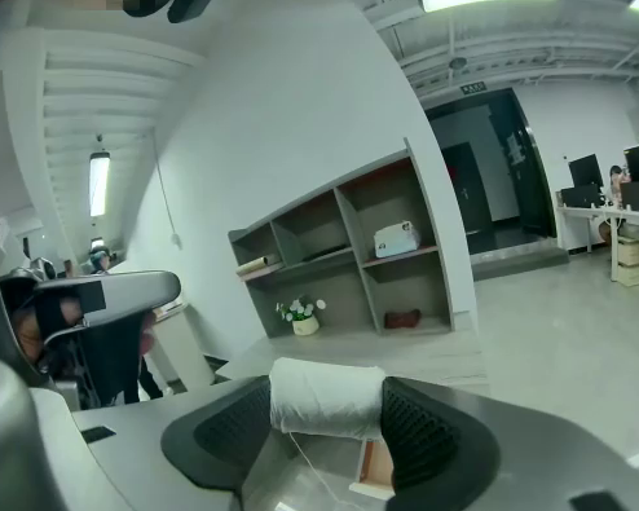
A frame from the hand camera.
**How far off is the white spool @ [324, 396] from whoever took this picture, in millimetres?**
86

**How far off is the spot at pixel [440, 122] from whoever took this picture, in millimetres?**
2818

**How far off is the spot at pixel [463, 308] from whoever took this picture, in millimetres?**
564

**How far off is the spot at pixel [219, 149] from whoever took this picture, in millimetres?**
1015

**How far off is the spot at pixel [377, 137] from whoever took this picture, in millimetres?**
617

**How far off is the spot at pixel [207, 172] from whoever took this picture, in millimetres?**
1103

